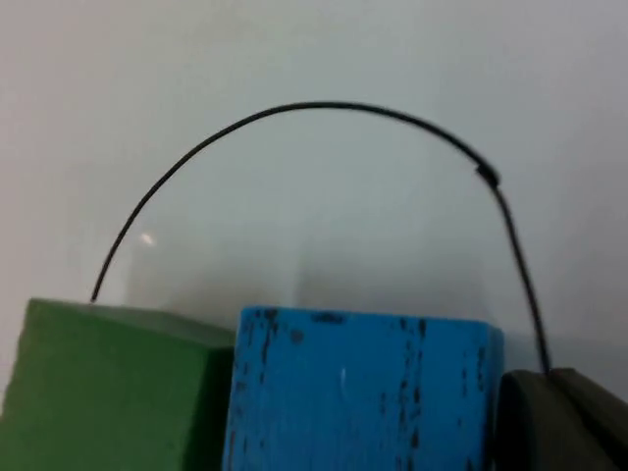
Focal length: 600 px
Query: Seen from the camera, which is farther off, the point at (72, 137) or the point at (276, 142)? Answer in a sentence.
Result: The point at (72, 137) is the more distant one.
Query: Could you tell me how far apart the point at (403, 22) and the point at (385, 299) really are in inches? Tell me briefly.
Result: roughly 3.5 inches
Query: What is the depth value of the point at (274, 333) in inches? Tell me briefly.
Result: 5.0 inches from the camera.
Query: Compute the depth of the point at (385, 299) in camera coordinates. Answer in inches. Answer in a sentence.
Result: The depth is 6.9 inches.
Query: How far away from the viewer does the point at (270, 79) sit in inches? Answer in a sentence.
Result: I'd say 8.0 inches.
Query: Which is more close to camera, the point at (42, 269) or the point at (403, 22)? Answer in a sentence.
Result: That's the point at (403, 22).
